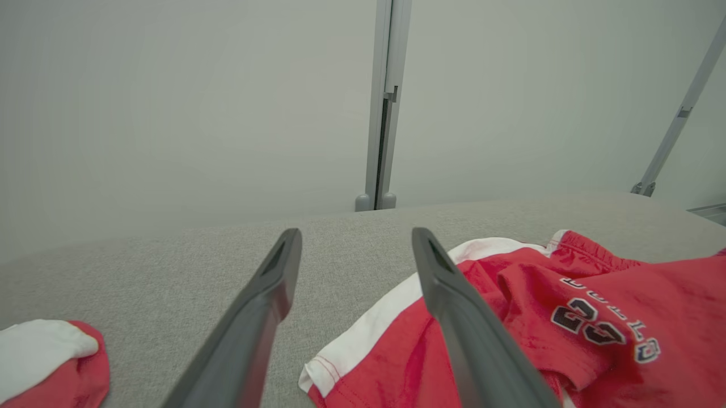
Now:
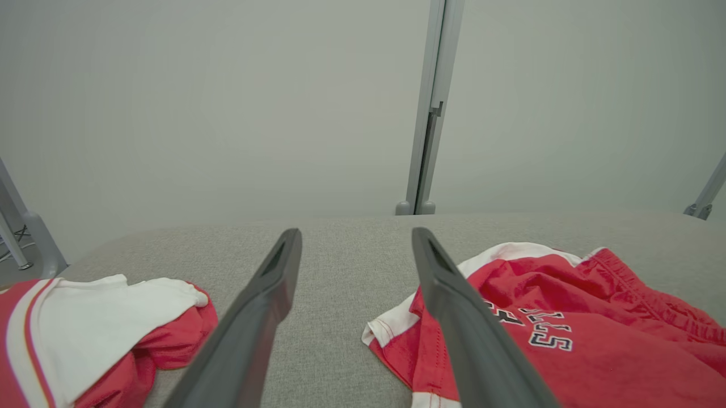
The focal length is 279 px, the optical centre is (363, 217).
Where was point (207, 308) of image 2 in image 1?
[96, 357]
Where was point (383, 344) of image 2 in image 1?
[325, 392]
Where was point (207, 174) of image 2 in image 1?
[133, 175]
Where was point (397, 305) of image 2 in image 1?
[347, 329]
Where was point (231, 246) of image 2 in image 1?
[144, 265]
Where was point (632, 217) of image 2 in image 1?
[591, 201]
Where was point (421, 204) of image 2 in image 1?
[381, 196]
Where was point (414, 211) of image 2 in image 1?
[374, 204]
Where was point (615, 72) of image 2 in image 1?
[567, 54]
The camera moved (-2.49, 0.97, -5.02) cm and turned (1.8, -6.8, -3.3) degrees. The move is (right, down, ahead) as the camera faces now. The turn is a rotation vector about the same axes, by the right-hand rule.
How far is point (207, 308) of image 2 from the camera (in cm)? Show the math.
Same point in image 1: (96, 357)
Lens distortion: too large to triangulate
Depth ≈ 24.9 cm
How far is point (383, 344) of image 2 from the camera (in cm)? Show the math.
Same point in image 1: (325, 392)
Lens distortion: small
Without the rotation = (325, 392) rotated by (-1.8, 6.8, 3.3) degrees = (348, 401)
Disparity in y = 401 − 344 = 57 px
Pixels from centre = 401 − 217 = 184 px
Depth = (focal length × move down − pixels from centre × move ahead) ÷ disparity = (279 × 0.97 − 184 × (-5.02)) ÷ 57 = (270.63 − (-923.68)) ÷ 57 = 1194.31 ÷ 57 = 21.0 cm
